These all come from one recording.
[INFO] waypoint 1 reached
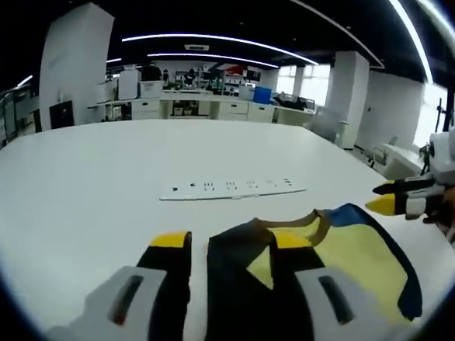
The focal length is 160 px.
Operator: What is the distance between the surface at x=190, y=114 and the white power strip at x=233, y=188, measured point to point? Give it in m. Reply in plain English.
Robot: Straight-line distance, the surface at x=190, y=114 to the white power strip at x=233, y=188: 4.62m.
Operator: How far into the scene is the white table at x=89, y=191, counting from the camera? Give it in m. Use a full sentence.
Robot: Relative to the camera, the white table at x=89, y=191 sits at a depth of 0.24m.
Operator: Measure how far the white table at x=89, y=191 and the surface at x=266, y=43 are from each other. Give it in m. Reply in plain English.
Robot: Straight-line distance, the white table at x=89, y=191 to the surface at x=266, y=43: 5.55m.
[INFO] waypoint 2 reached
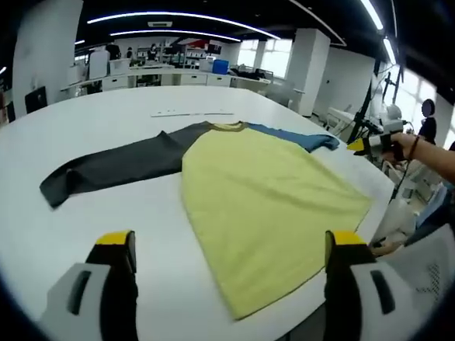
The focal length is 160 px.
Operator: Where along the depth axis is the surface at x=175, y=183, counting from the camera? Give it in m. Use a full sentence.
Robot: Seen from the camera, the surface at x=175, y=183 lies at a depth of 0.26m.
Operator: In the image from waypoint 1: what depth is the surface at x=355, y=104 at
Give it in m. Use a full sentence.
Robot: The range from the camera to the surface at x=355, y=104 is 2.92m.
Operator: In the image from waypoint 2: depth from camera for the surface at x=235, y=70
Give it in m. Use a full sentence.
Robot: The distance from the camera to the surface at x=235, y=70 is 2.51m.
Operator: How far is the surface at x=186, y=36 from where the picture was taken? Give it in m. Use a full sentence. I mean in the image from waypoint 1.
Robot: The distance between the lens and the surface at x=186, y=36 is 3.38m.
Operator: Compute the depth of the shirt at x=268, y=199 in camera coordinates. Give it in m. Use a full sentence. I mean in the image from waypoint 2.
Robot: The shirt at x=268, y=199 has a depth from the camera of 0.26m.
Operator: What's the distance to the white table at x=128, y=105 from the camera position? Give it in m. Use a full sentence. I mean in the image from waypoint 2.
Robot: The white table at x=128, y=105 appears at a camera distance of 0.53m.
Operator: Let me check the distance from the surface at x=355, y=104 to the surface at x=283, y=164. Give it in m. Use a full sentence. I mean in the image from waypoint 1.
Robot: Measured in 3D, the distance from the surface at x=355, y=104 to the surface at x=283, y=164 is 4.28m.
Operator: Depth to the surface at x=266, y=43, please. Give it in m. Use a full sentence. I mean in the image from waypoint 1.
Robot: The surface at x=266, y=43 appears at a camera distance of 3.85m.
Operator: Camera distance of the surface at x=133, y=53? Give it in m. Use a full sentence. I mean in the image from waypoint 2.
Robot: Relative to the camera, the surface at x=133, y=53 sits at a depth of 4.10m.
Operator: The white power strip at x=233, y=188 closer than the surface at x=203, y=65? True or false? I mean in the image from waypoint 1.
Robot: True
